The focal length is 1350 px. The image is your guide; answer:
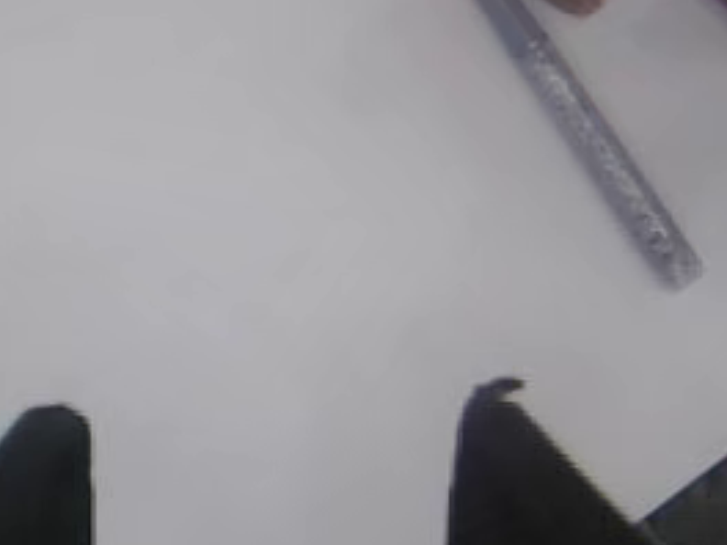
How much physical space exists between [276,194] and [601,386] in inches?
5.12

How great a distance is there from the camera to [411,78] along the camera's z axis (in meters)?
0.457

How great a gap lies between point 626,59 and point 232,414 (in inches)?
7.28

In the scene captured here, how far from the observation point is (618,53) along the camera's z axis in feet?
1.573

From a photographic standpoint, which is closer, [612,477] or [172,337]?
[172,337]

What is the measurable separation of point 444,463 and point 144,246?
12.3cm

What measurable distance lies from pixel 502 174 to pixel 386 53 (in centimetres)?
5.7

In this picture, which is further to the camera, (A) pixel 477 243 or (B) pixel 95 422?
(A) pixel 477 243

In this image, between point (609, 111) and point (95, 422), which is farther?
point (609, 111)

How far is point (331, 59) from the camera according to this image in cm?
44.9

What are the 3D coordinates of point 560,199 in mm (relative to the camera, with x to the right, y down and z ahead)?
(67, -25, 472)

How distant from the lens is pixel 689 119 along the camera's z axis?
0.487 meters

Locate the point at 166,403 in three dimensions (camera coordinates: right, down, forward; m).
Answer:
(-0.063, 0.042, 0.433)

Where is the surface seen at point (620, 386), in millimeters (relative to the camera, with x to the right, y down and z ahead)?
(87, 38, 478)

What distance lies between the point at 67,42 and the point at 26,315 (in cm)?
8.8

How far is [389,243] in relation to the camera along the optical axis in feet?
1.491

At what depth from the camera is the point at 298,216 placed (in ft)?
1.461

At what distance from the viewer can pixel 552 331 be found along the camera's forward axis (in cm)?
47.1

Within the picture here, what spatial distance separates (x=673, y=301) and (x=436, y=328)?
3.41 inches

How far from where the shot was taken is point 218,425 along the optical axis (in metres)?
0.438

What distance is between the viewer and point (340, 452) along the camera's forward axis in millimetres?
449
